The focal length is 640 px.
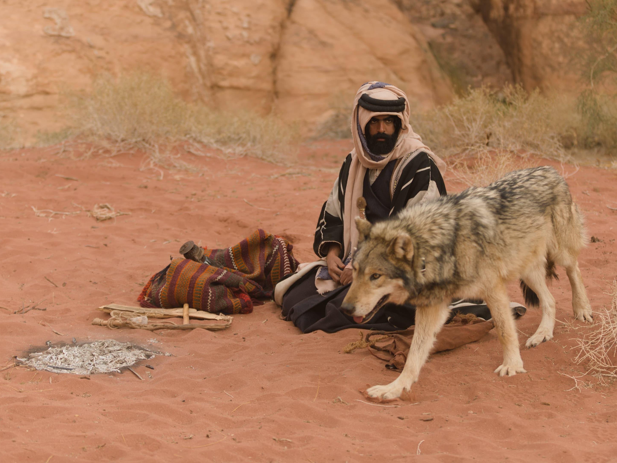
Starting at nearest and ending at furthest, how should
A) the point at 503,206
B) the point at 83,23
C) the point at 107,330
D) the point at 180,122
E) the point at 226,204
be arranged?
the point at 503,206
the point at 107,330
the point at 226,204
the point at 180,122
the point at 83,23

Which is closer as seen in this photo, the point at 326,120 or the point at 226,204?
the point at 226,204

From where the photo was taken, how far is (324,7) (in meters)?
17.3

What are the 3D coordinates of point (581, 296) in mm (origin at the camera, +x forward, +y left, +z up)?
(4775, -2100, -500)

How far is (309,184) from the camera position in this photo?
34.4 ft

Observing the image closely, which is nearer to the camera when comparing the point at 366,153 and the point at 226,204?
the point at 366,153

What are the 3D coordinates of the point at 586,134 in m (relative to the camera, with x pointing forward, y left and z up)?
(12.36, -5.52, 1.94)

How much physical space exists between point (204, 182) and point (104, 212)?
2287 mm

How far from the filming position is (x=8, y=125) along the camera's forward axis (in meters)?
13.9

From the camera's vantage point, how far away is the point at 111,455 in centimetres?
304

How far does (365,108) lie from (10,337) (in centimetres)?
305

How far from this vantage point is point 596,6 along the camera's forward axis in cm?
1192

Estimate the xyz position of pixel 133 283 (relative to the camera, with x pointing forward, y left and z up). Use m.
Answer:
(6.36, 1.71, -0.51)

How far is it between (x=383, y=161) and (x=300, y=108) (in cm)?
1230

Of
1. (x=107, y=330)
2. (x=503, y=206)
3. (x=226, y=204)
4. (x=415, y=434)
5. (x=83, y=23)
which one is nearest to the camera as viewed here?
(x=415, y=434)

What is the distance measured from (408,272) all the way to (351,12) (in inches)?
583

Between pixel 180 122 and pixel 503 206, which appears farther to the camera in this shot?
pixel 180 122

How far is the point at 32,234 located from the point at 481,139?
24.7ft

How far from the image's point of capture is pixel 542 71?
15919 millimetres

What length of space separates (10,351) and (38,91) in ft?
38.2

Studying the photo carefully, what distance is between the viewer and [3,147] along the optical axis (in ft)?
40.7

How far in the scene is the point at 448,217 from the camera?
13.2 ft

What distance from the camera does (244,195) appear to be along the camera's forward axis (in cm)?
971
